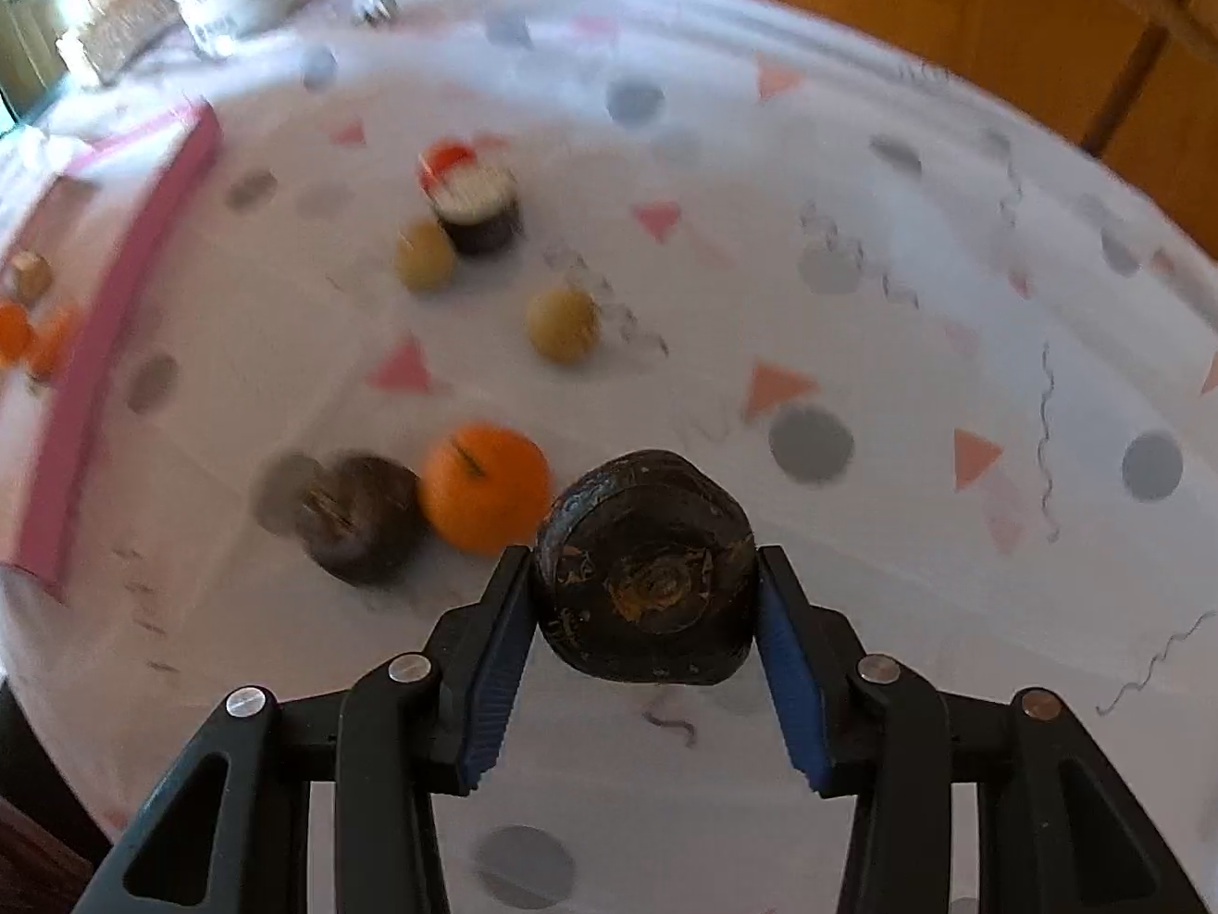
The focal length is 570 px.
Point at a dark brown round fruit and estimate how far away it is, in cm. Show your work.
Location: (646, 568)
Edge pixels: (534, 564), (757, 569)
Size in the image = √((757 − 534)² + (569 − 564)²) = 223 px
True size ≈ 4.4 cm
Depth = focal length × true size / size in the image = 570 × 4.4 / 223 = 11.2 cm
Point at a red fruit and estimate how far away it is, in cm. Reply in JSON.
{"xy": [444, 162], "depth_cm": 23.3}
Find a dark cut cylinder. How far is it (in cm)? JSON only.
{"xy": [479, 211], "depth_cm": 21.6}
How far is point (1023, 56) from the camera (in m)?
0.26
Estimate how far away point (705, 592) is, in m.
0.10
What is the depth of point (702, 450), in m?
0.20
